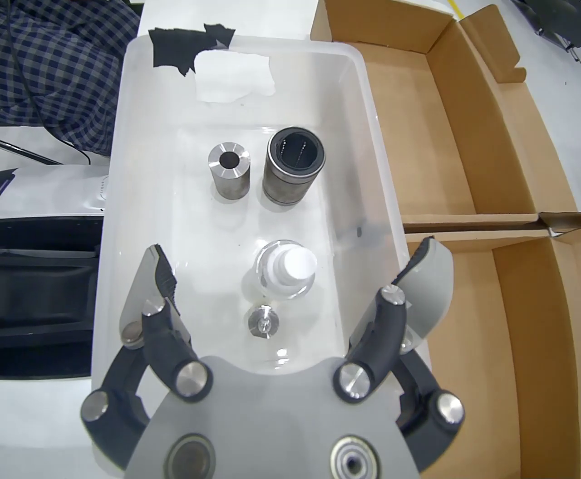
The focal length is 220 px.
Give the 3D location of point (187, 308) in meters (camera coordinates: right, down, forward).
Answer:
(-0.093, 0.077, 0.210)

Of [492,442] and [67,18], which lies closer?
[492,442]

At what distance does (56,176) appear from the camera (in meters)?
0.454

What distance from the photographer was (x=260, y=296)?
22.2cm

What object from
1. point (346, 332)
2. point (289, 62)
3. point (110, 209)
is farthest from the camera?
point (346, 332)

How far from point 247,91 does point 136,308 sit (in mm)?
218

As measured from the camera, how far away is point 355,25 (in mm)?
301

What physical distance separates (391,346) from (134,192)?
18.3 centimetres

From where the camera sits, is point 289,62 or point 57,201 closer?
point 289,62

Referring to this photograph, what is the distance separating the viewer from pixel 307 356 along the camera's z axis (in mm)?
213

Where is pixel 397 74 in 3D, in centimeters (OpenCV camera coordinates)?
(18.0, -24.3, 32.2)

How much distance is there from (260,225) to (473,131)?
0.319 m

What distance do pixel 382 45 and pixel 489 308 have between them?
41.7cm

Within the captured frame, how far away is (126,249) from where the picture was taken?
5.64 inches

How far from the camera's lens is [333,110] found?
0.772 feet

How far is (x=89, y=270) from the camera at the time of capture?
477mm

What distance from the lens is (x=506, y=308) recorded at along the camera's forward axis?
0.249m

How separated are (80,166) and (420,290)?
0.666 metres

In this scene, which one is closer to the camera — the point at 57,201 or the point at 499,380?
the point at 499,380

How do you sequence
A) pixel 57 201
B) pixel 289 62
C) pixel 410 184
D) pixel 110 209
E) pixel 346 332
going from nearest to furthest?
pixel 110 209
pixel 289 62
pixel 346 332
pixel 410 184
pixel 57 201

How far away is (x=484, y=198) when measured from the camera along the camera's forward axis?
0.877 ft

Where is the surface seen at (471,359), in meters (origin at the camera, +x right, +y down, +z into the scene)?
(0.220, 0.150, 0.231)

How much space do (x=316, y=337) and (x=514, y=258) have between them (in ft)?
0.861
